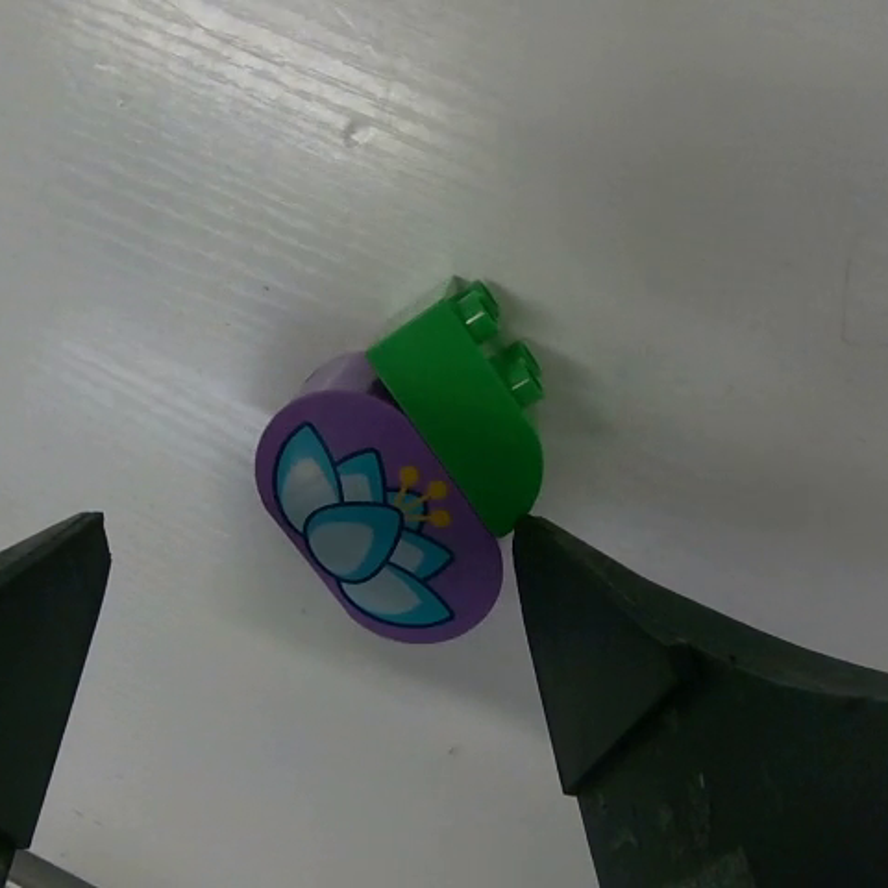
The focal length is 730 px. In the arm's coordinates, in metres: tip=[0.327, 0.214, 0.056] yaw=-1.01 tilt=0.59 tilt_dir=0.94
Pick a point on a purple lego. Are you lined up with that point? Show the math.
Purple lego: at (367, 504)
Where the gripper would land: (316, 518)
Error right in the picture ~ 0.011 m
Error up in the picture ~ 0.005 m
Picture right, in the arm's axes = (cos(yaw), sin(yaw)) = (cos(-1.01), sin(-1.01)) = (0.532, -0.847)
Picture up, in the arm's axes = (-sin(yaw), cos(yaw)) = (0.847, 0.532)
Move = error right * picture right + error up * picture up = 0.011 * (0.532, -0.847) + 0.005 * (0.847, 0.532) = (0.010, -0.007) m
New position = tip + move = (0.327, 0.214) + (0.010, -0.007) = (0.337, 0.207) m
Distance to move = sqrt(0.010**2 + (-0.007)**2) = 0.012 m
Lined up (within 0.02 m)? 0.012 < 0.02, so yes
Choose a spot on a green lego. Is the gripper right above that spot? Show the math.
Green lego: at (465, 387)
Where the gripper would land: (316, 518)
Error right in the picture ~ 0.030 m
Error up in the picture ~ 0.031 m
Picture right, in the arm's axes = (cos(yaw), sin(yaw)) = (cos(-1.01), sin(-1.01)) = (0.532, -0.847)
Picture up, in the arm's axes = (-sin(yaw), cos(yaw)) = (0.847, 0.532)
Move = error right * picture right + error up * picture up = 0.030 * (0.532, -0.847) + 0.031 * (0.847, 0.532) = (0.042, -0.009) m
New position = tip + move = (0.327, 0.214) + (0.042, -0.009) = (0.369, 0.205) m
Distance to move = sqrt(0.042**2 + (-0.009)**2) = 0.043 m
Lined up (within 0.02 m)? 0.043 >= 0.02, so no
